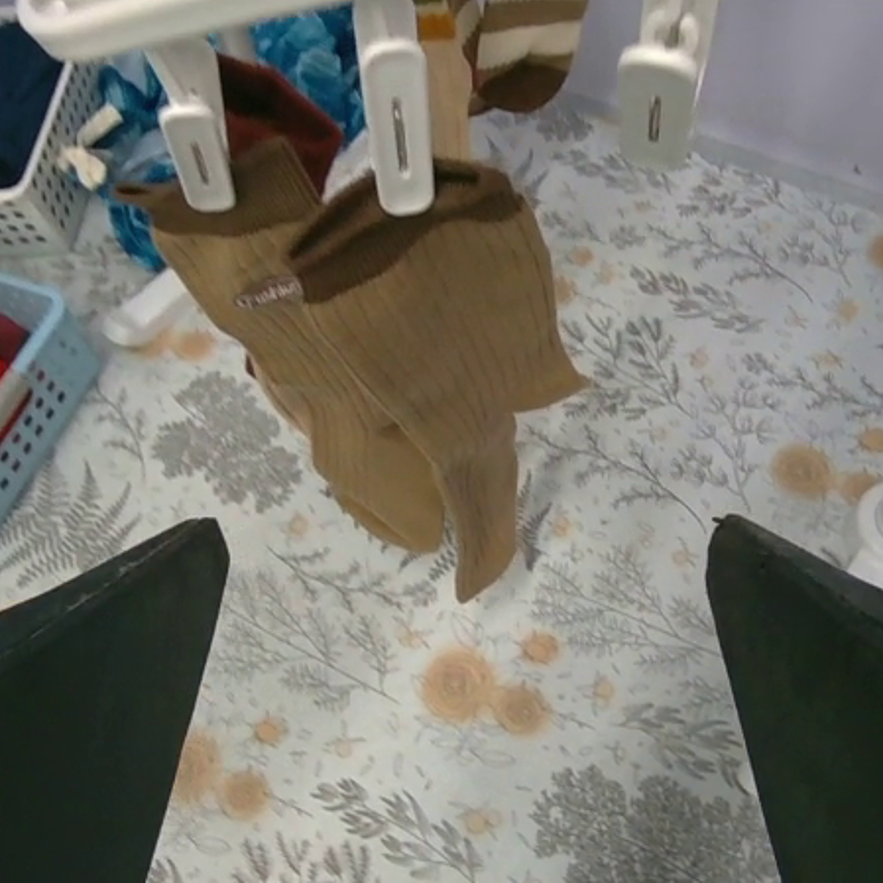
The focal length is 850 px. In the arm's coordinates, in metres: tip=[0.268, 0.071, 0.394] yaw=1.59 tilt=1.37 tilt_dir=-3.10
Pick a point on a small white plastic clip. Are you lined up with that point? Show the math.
Small white plastic clip: at (659, 67)
Going straight down, the gripper lands at: (540, 774)
Gap right in the picture ≈ 0.039 m
Gap up in the picture ≈ 0.075 m
Picture right, in the arm's axes = (cos(yaw), sin(yaw)) = (cos(1.59), sin(1.59)) = (-0.019, 1.000)
Picture up, in the arm's axes = (-sin(yaw), cos(yaw)) = (-1.000, -0.019)
Move = gap right × picture right + gap up × picture up = 0.039 × (-0.019, 1.000) + 0.075 × (-1.000, -0.019) = (-0.076, 0.038) m
Target = tip + move = (0.268, 0.071) + (-0.076, 0.038) = (0.192, 0.109) m
Distance to move = √((-0.076)² + 0.038²) = 0.085 m
Lined up (within 0.02 m)? 0.085 ≥ 0.02, so no
